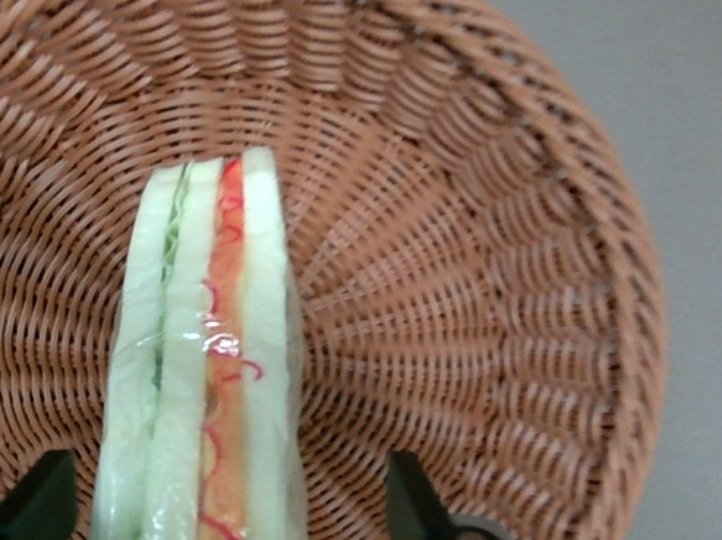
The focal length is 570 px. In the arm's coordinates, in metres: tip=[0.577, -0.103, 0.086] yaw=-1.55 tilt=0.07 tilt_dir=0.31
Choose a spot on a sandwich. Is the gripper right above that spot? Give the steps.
Sandwich: pixel (201, 406)
Spot straight below the gripper: (235, 463)
Offset right in the picture ~ -0.008 m
Offset up in the picture ~ 0.022 m
Picture right, in the arm's axes = (cos(yaw), sin(yaw)) = (cos(-1.55), sin(-1.55)) = (0.021, -1.000)
Picture up, in the arm's axes = (-sin(yaw), cos(yaw)) = (1.000, 0.021)
Move = offset right * picture right + offset up * picture up = -0.008 * (0.021, -1.000) + 0.022 * (1.000, 0.021) = (0.022, 0.008) m
Target = tip + move = (0.577, -0.103) + (0.022, 0.008) = (0.599, -0.095) m
Length of the move = sqrt(0.022**2 + 0.008**2) = 0.023 m
Lined up (within 0.02 m)? 0.023 >= 0.02, so no
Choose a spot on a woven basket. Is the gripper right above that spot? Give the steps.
Woven basket: pixel (466, 289)
Spot straight below the gripper: (235, 463)
Offset right in the picture ~ 0.086 m
Offset up in the picture ~ 0.042 m
Picture right, in the arm's axes = (cos(yaw), sin(yaw)) = (cos(-1.55), sin(-1.55)) = (0.021, -1.000)
Picture up, in the arm's axes = (-sin(yaw), cos(yaw)) = (1.000, 0.021)
Move = offset right * picture right + offset up * picture up = 0.086 * (0.021, -1.000) + 0.042 * (1.000, 0.021) = (0.044, -0.085) m
Target = tip + move = (0.577, -0.103) + (0.044, -0.085) = (0.621, -0.188) m
Length of the move = sqrt(0.044**2 + (-0.085)**2) = 0.096 m
Lined up (within 0.02 m)? 0.096 >= 0.02, so no
